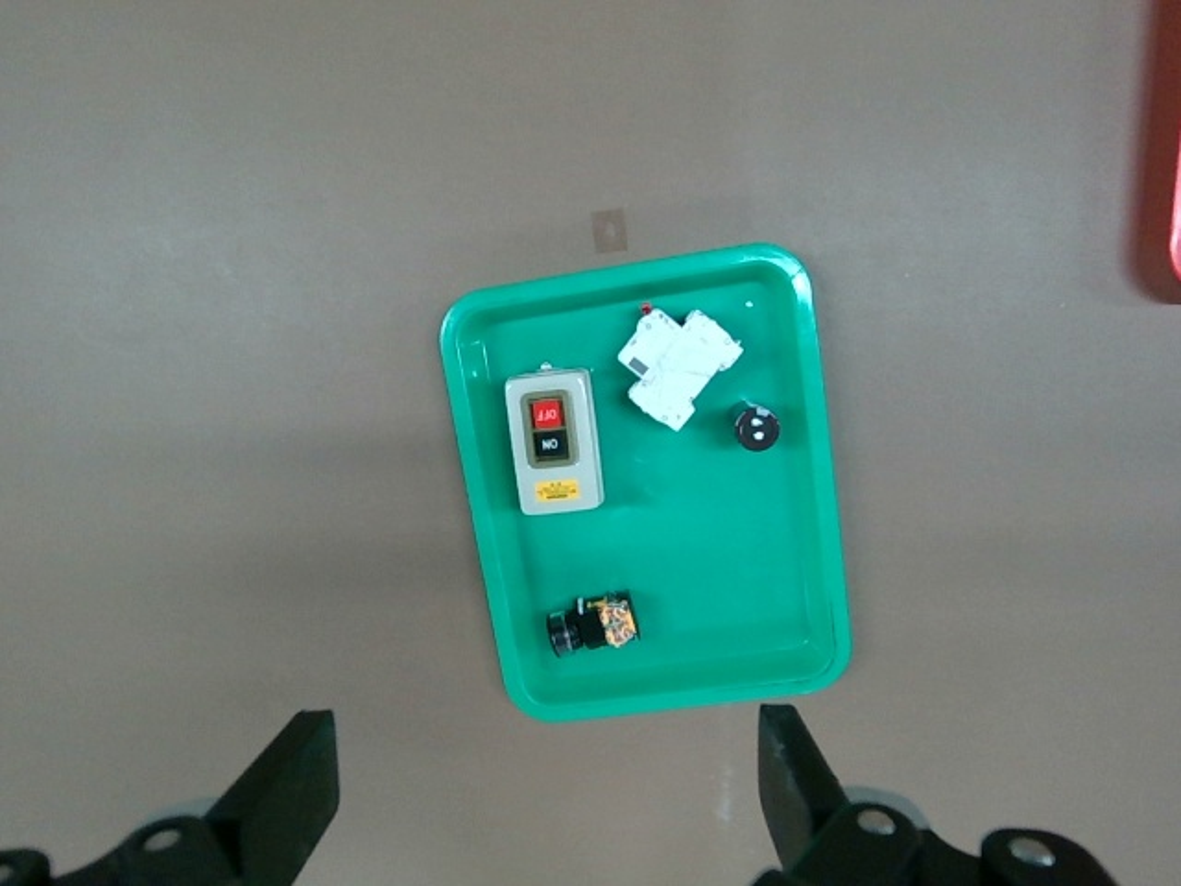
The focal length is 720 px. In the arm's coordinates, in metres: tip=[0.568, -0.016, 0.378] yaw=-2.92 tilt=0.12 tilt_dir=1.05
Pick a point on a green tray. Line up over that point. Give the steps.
Green tray: pixel (720, 534)
Going straight down, the gripper lands at: (623, 444)
Offset right in the picture ≈ 0.072 m
Offset up in the picture ≈ -0.070 m
Picture right, in the arm's axes = (cos(yaw), sin(yaw)) = (cos(-2.92), sin(-2.92)) = (-0.976, -0.220)
Picture up, in the arm's axes = (-sin(yaw), cos(yaw)) = (0.220, -0.976)
Move = offset right × picture right + offset up × picture up = 0.072 × (-0.976, -0.220) + (-0.070) × (0.220, -0.976) = (-0.086, 0.052) m
Goal = tip + move = (0.568, -0.016) + (-0.086, 0.052) = (0.482, 0.036) m
Length of the move = √((-0.086)² + 0.052²) = 0.100 m
Lined up already (within 0.02 m)? 0.100 ≥ 0.02, so no
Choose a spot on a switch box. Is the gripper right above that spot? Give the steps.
Switch box: pixel (550, 405)
Going straight down, the gripper lands at: (623, 444)
Offset right in the picture ≈ -0.047 m
Offset up in the picture ≈ 0.035 m
Picture right, in the arm's axes = (cos(yaw), sin(yaw)) = (cos(-2.92), sin(-2.92)) = (-0.976, -0.220)
Picture up, in the arm's axes = (-sin(yaw), cos(yaw)) = (0.220, -0.976)
Move = offset right × picture right + offset up × picture up = -0.047 × (-0.976, -0.220) + 0.035 × (0.220, -0.976) = (0.054, -0.024) m
Goal = tip + move = (0.568, -0.016) + (0.054, -0.024) = (0.622, -0.040) m
Length of the move = √(0.054² + (-0.024)²) = 0.059 m
Lined up (within 0.02 m)? 0.059 ≥ 0.02, so no
